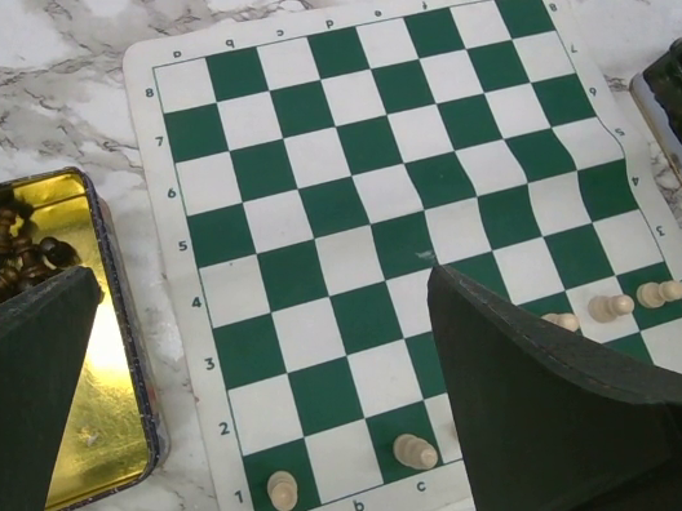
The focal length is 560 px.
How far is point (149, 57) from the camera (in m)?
0.390
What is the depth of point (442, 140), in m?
0.383
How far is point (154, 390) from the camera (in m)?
0.322
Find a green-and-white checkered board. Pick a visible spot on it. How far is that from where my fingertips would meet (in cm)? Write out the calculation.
Where the fingertips would meet: at (260, 279), depth ≈ 14.9 cm
Green-and-white checkered board: at (384, 137), depth ≈ 38.1 cm
Ahead = object depth − fingertip depth = 38.1 − 14.9 = 23.2 cm
Right of the fingertips ≈ 7.3 cm
Down from the fingertips ≈ -6.7 cm
Total distance = √(ahead² + right² + down²) = √(23.2² + 7.3² + (-6.7)²) = 25.2 cm
